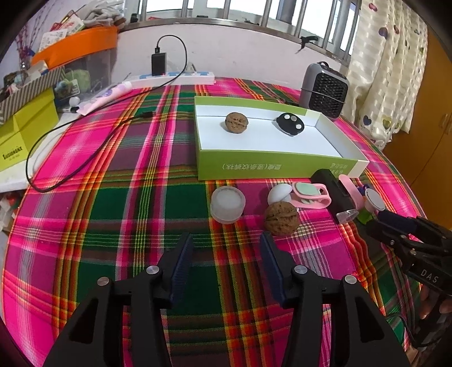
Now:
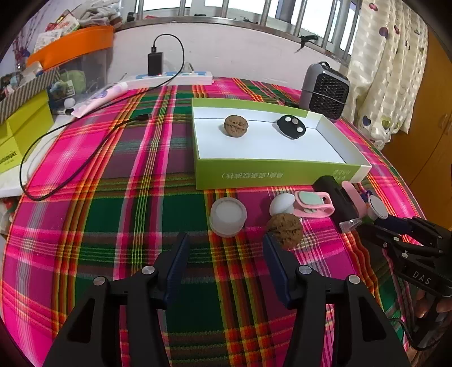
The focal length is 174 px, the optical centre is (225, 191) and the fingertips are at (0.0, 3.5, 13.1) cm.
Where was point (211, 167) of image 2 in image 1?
[212, 158]
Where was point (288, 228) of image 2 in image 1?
[285, 214]
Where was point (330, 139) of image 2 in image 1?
[329, 136]
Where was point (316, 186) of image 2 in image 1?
[314, 179]
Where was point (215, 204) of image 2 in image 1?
[216, 192]
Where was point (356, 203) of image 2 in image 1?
[353, 196]
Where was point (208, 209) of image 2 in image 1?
[209, 198]
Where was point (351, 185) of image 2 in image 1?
[349, 179]
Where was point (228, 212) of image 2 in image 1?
[228, 199]
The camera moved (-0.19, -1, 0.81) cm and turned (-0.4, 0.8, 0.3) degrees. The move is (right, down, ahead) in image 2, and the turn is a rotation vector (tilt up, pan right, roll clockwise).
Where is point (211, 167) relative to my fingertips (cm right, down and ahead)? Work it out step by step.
Same point in image 1: (212, 158)
Lens distortion: small
Without the rotation = (212, 158) rotated by (0.4, -0.8, -0.3) degrees = (209, 157)
Parallax in y = 157 − 167 = -10 px
Pixels from centre = 157 − 191 = -34 px
Depth = (focal length × move down − pixels from centre × move ahead) / parallax = (174 × (-1) − (-34) × 0.81) / (-10) = (-174 − (-27.54)) / (-10) = -146.46 / (-10) = 14.6 cm
Right of the camera = (x − centre x) × depth / focal length = (211 − 225) × 14.6 / 174 = -1.2 cm
Down from the camera = (y − centre y) × depth / focal length = (167 − 191) × 14.6 / 174 = -2.0 cm
From the fingertips = (right, down, depth) − fingertips = (-1.2, -2.0, 14.6) − (0.0, 3.5, 13.1) = (-1.2, -5.5, 1.5) cm
Would the fingertips close on that exact spot? no
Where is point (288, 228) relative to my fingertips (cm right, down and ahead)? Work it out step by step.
Same point in image 1: (285, 214)
Lens distortion: small
Without the rotation = (285, 214) rotated by (0.4, -0.8, -0.3) degrees = (282, 212)
Parallax in y = 212 − 228 = -16 px
Pixels from centre = 212 − 191 = 21 px
Depth = (focal length × move down − pixels from centre × move ahead) / parallax = (174 × (-1) − 21 × 0.81) / (-16) = (-174 − 17.01) / (-16) = -191.01 / (-16) = 11.9 cm
Right of the camera ≈ 4.6 cm
Down from the camera ≈ 2.6 cm
From the fingertips = (right, down, depth) − fingertips = (4.6, 2.6, 11.9) − (0.0, 3.5, 13.1) = (4.6, -0.9, -1.2) cm
Would the fingertips close on that exact spot? maybe
